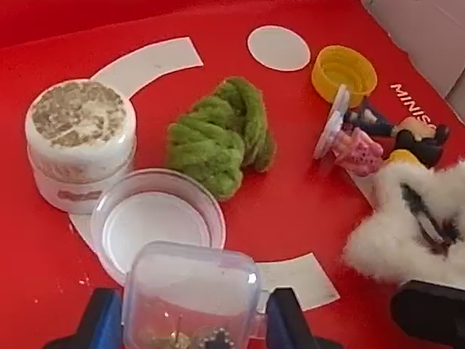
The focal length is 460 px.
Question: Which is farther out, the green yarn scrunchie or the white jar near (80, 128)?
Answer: green yarn scrunchie

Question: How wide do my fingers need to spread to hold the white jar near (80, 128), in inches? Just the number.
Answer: 1.3

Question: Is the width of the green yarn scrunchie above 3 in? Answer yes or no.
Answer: no

